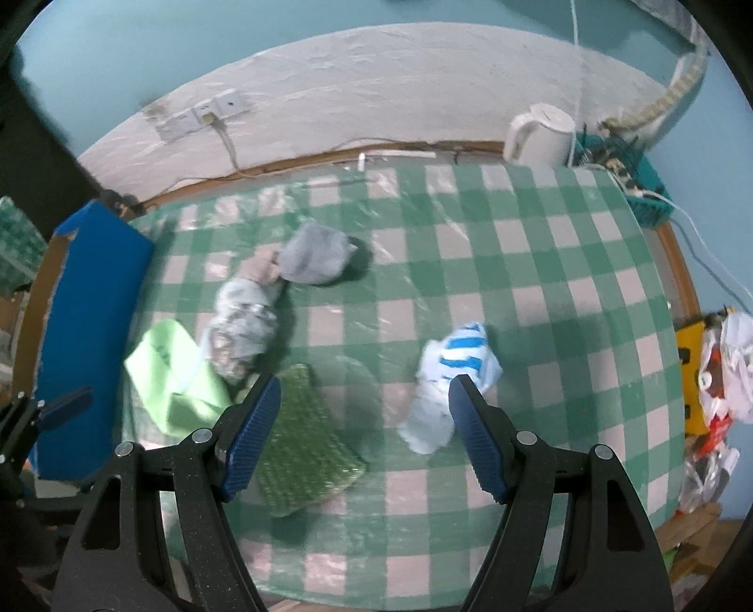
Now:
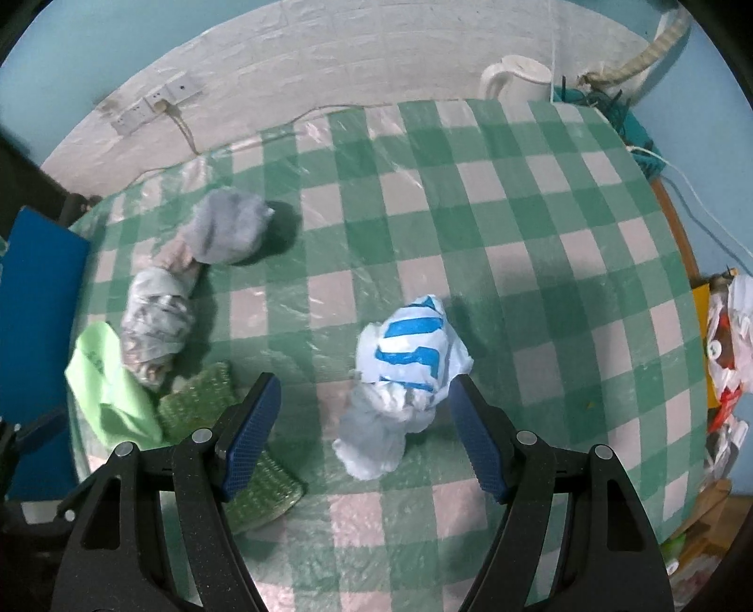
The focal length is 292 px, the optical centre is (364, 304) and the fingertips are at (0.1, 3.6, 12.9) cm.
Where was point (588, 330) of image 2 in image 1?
[585, 354]
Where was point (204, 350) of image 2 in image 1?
[283, 353]
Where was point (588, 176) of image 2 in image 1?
[595, 233]
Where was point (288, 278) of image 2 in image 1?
[362, 301]
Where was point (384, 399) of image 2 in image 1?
[444, 393]
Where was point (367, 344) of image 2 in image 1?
[432, 353]
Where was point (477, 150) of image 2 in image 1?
[510, 210]
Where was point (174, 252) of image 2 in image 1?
[260, 268]
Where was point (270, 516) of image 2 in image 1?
[334, 490]
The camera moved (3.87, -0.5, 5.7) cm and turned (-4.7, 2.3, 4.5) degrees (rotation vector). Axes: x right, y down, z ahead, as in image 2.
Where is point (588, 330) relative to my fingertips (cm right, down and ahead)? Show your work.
Match in image 1: (585, 354)
Lens distortion: too large to triangulate
Depth by eye ≈ 14.7 cm
Right of the camera ≈ 14.5 cm
Down from the camera ≈ 1.7 cm
From the fingertips = (right, down, depth) − fingertips = (14.5, 1.7, 14.7) − (0.1, 3.6, 12.9) = (14.4, -1.9, 1.8) cm
Between the fingers? no
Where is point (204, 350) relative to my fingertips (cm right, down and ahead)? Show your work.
Match in image 1: (283, 353)
Lens distortion: too large to triangulate
Depth by eye ≈ 18.6 cm
Right of the camera ≈ -11.6 cm
Down from the camera ≈ 3.3 cm
From the fingertips = (right, down, depth) − fingertips = (-11.6, 3.3, 18.6) − (0.1, 3.6, 12.9) = (-11.7, -0.3, 5.7) cm
Between the fingers? no
